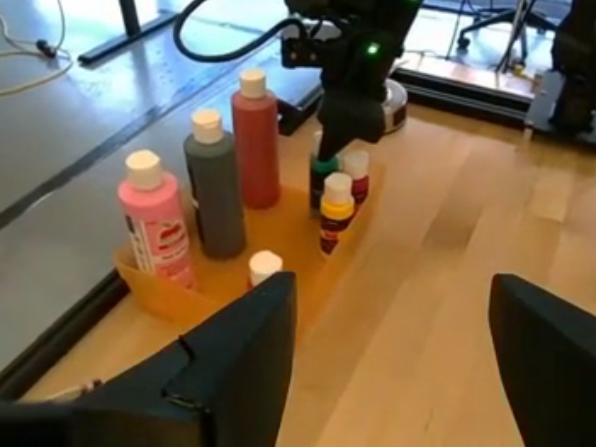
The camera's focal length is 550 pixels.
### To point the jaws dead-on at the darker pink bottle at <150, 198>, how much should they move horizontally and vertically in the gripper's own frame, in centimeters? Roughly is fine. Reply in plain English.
The sideways and vertical offset from the gripper's axis to the darker pink bottle at <150, 198> is 17 centimeters left and 10 centimeters down.

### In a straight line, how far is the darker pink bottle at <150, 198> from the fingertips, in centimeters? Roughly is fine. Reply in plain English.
The darker pink bottle at <150, 198> sits 39 centimeters from the gripper's fingertips.

